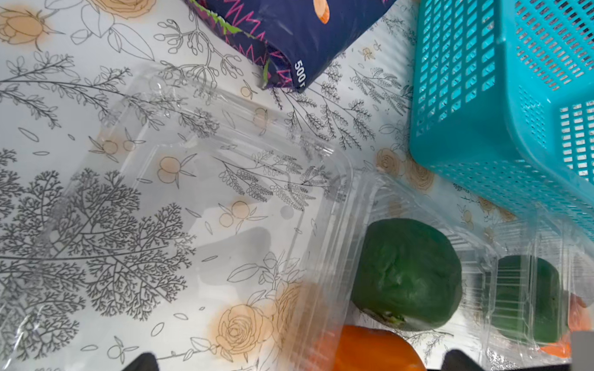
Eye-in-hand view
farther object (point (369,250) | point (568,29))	point (568,29)
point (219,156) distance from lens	18.4 centimetres
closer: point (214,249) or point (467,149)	point (214,249)
